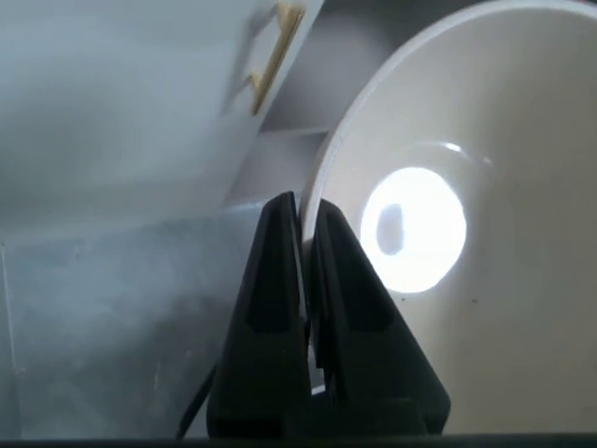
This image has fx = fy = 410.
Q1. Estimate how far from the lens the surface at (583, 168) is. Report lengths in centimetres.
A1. 16.1 cm.

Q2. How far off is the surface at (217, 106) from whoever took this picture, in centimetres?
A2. 43.8 cm.

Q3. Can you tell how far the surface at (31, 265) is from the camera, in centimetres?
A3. 77.9 cm.

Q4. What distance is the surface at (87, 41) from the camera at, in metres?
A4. 0.291 m.

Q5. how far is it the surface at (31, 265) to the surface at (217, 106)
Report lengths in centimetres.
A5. 60.4 cm.

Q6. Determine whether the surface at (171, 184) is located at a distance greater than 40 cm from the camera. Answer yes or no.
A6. Yes.

